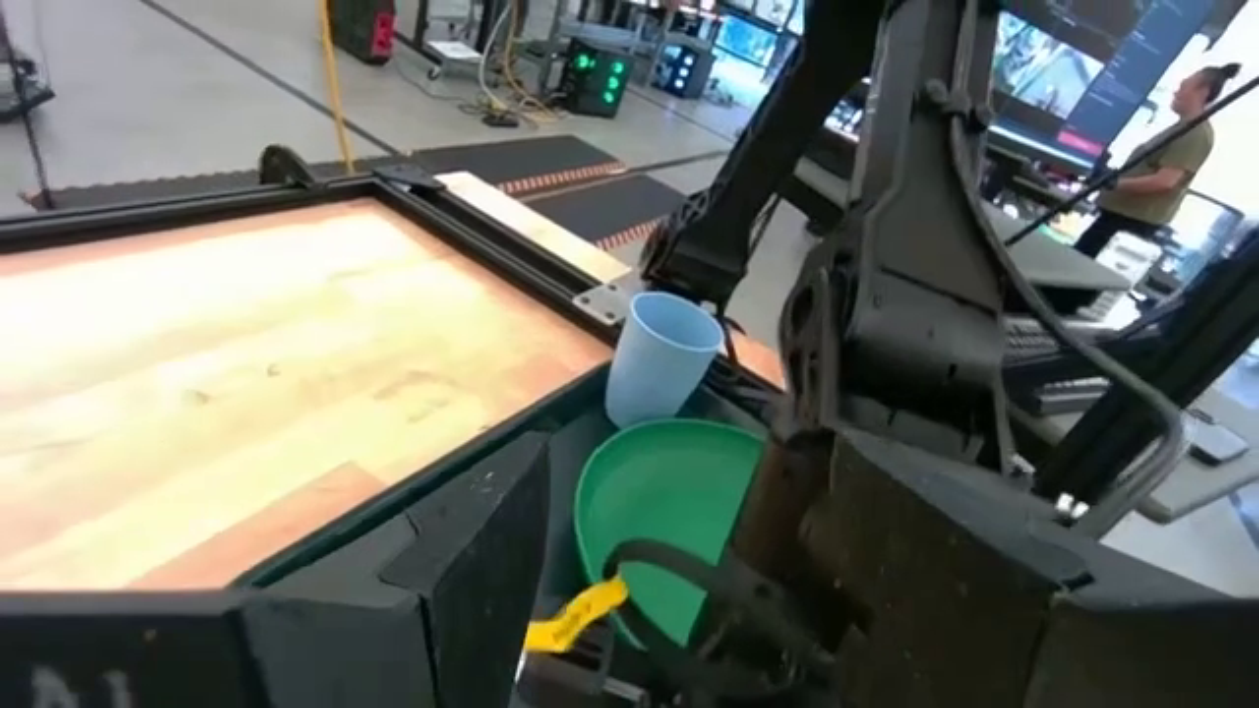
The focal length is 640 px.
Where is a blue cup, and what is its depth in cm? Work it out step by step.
Location: (659, 358)
Edges: (616, 351), (701, 377)
Size in pixels = √((701 - 616)² + (377 - 351)²) = 89 px
True size ≈ 7.0 cm
Depth = focal length · true size / size in pixels = 640 · 7.0 / 89 = 50.3 cm
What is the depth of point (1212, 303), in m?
0.403
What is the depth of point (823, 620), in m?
0.217
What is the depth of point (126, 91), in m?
2.616
